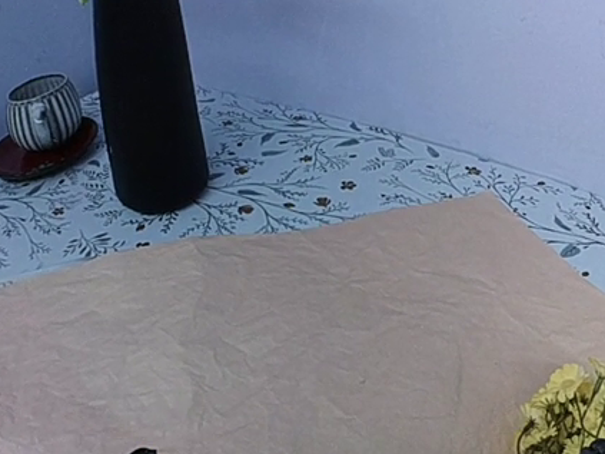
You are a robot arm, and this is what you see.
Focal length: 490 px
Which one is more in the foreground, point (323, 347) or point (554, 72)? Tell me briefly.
It looks like point (323, 347) is nearer.
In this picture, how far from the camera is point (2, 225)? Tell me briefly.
The camera is 44.9 centimetres from point (2, 225).
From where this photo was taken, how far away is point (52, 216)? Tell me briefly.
That's 46.0 centimetres.
